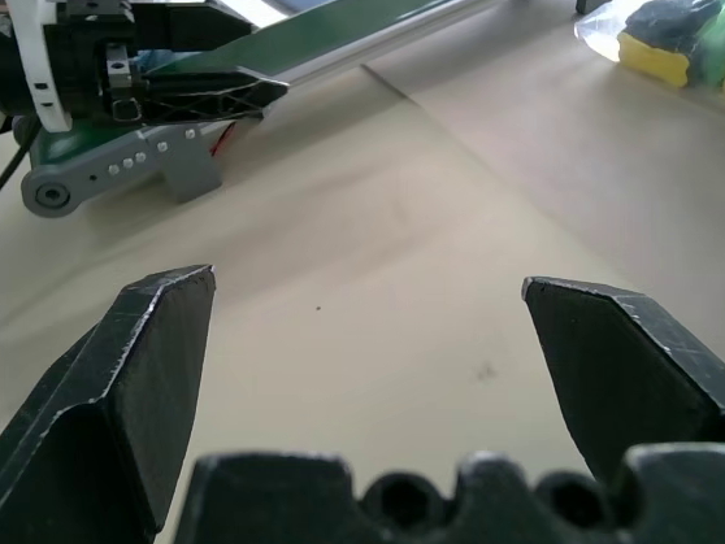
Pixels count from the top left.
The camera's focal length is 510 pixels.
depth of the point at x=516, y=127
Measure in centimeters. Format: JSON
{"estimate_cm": 43.3}
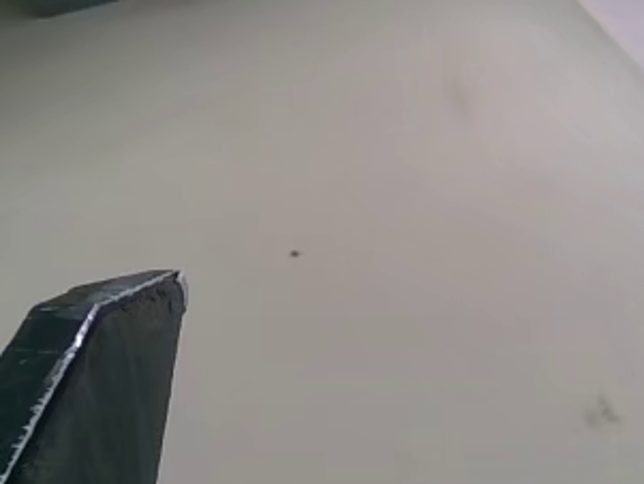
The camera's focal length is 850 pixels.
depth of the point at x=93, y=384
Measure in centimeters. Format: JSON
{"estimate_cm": 7.3}
